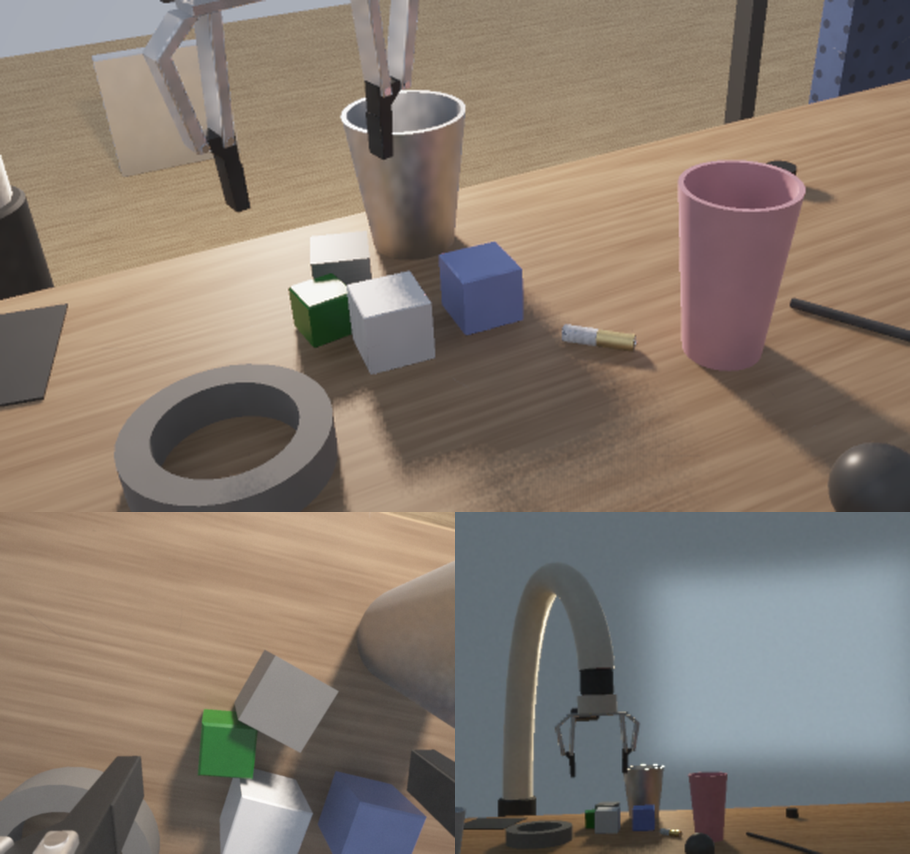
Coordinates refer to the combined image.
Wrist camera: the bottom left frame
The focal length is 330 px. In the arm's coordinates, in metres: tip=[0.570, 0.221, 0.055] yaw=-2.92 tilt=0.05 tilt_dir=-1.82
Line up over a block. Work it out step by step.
Block: at (283, 701)
Where the gripper would land: (256, 723)
Error right in the image ≈ 0.014 m
Error up in the image ≈ 0.011 m
Image right, in the arm's axes = (cos(yaw), sin(yaw)) = (cos(-2.92), sin(-2.92)) = (-0.976, -0.220)
Image up, in the arm's axes = (-sin(yaw), cos(yaw)) = (0.220, -0.976)
Move = error right × image right + error up × image up = 0.014 × (-0.976, -0.220) + 0.011 × (0.220, -0.976) = (-0.011, -0.014) m
New position = tip + move = (0.570, 0.221) + (-0.011, -0.014) = (0.559, 0.207) m
Length of the move = √((-0.011)² + (-0.014)²) = 0.018 m
Lined up before the move (within 0.02 m)? 0.018 < 0.02, so yes
